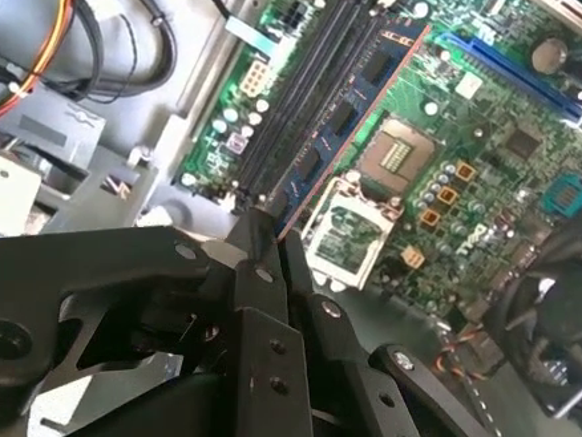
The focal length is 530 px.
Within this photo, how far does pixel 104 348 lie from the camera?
99mm

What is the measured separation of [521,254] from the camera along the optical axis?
388 millimetres

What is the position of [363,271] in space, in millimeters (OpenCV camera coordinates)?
(50, 37, 367)

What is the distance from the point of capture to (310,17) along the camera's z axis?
1.033 feet

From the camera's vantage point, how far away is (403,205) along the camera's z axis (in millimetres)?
367

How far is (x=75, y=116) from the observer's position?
284 millimetres

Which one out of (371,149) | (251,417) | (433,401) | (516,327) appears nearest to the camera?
(251,417)

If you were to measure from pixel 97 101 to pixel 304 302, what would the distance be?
0.865ft

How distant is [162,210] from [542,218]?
258 millimetres

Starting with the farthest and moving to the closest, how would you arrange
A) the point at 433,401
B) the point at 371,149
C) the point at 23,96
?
1. the point at 371,149
2. the point at 23,96
3. the point at 433,401

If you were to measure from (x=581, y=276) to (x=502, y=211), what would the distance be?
0.085 m

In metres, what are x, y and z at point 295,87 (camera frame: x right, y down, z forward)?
(0.002, -0.079, 0.325)

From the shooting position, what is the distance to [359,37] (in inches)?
12.51

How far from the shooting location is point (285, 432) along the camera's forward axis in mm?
71

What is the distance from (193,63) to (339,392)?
0.282 m

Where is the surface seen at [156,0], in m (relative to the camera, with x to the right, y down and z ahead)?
(-0.081, -0.129, 0.316)

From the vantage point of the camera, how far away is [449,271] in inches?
15.37

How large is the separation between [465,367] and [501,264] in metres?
0.083

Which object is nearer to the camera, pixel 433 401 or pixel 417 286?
pixel 433 401

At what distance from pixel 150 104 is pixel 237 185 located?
7.7 centimetres

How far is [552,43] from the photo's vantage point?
329 millimetres

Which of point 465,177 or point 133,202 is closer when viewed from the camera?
point 133,202

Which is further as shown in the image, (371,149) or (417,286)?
(417,286)
